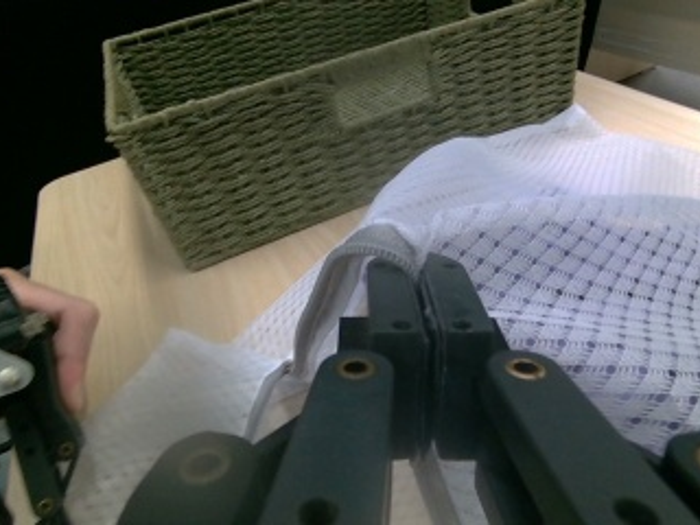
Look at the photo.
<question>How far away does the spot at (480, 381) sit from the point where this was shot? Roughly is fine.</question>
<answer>Approximately 3 in.</answer>
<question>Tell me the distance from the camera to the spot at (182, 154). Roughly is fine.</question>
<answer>Approximately 13 in.</answer>
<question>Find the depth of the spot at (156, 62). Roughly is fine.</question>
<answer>Approximately 20 in.</answer>
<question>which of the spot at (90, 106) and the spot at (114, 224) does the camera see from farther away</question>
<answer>The spot at (90, 106).</answer>
